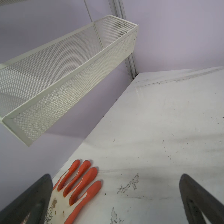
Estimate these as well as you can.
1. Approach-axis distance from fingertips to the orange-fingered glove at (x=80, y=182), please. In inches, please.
approx. 3.7 inches
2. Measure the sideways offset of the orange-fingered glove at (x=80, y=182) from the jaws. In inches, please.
left by 2.6 inches
